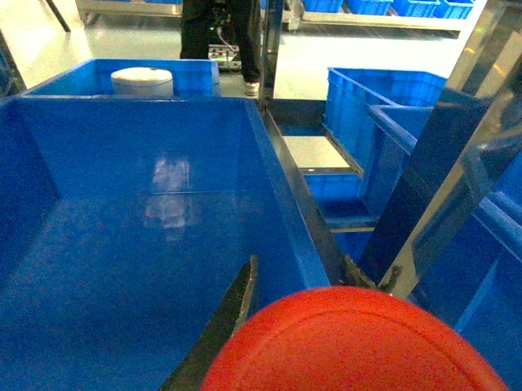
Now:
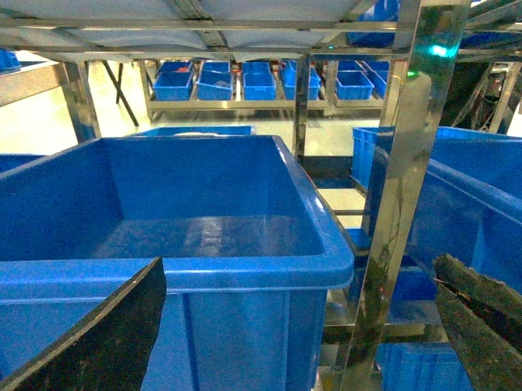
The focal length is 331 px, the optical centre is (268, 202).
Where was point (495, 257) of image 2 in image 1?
[505, 303]
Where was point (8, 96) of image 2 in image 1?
out of view
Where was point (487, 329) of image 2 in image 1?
on the gripper
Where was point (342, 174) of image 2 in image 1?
[312, 120]
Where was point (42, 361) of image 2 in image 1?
on the gripper
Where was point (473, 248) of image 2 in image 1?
[477, 281]
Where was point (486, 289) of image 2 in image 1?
on the gripper
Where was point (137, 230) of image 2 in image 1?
[79, 215]
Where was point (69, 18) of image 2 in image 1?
out of view
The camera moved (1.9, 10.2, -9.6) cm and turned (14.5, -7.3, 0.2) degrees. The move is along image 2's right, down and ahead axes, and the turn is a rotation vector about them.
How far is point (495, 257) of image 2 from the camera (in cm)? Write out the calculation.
Same point in image 1: (505, 303)
Lens distortion: small
Without the rotation = (505, 303) rotated by (-14.5, 7.3, -0.2) degrees = (615, 423)
Shift in y = 423 - 257 = 166 px
Pixels from centre = 423 - 202 = 221 px
Depth = (focal length * move down - pixels from centre * move ahead) / shift = (331 * 10.2 - 221 * (-9.6)) / 166 = (3376.2 - (-2121.6)) / 166 = 5497.8 / 166 = 33.1 cm
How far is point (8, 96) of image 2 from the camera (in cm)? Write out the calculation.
Same point in image 1: out of view, so can't triangulate
Estimated depth ~ 71.2 cm
